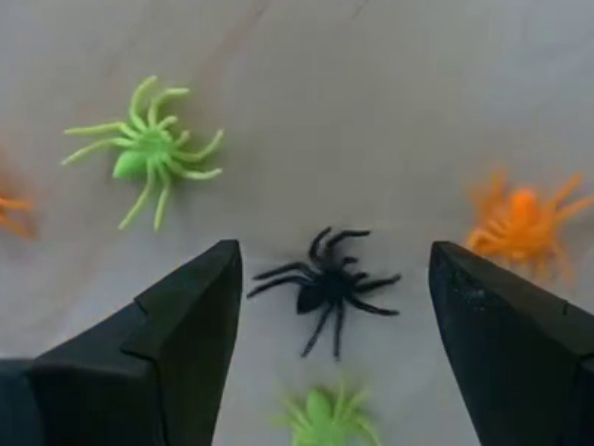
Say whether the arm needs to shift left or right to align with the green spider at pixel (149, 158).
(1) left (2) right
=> 1
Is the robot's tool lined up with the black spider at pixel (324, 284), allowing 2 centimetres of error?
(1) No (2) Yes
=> 2
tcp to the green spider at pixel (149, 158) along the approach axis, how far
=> 7 millimetres
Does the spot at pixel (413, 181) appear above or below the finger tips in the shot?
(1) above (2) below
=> 1
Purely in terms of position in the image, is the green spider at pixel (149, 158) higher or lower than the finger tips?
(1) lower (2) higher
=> 2
